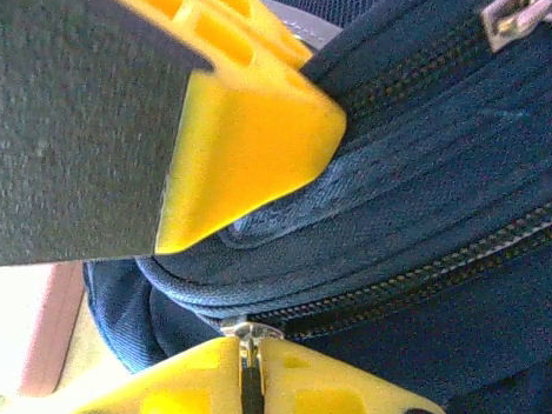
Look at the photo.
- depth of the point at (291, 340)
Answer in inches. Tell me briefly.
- The estimated depth of the point at (291, 340) from the camera is 4.3 in.
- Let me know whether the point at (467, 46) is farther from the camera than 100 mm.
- no
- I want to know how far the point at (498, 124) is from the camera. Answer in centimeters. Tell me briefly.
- In this image, the depth of the point at (498, 124) is roughly 8.1 cm.
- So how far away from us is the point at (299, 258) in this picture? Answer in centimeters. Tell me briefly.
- Looking through the camera, the point at (299, 258) is about 9.8 cm away.
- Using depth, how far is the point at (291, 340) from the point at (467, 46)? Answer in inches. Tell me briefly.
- Taking depth into account, the point at (291, 340) and the point at (467, 46) are 2.8 in apart.
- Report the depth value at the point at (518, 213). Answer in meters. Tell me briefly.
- The range from the camera to the point at (518, 213) is 0.085 m.
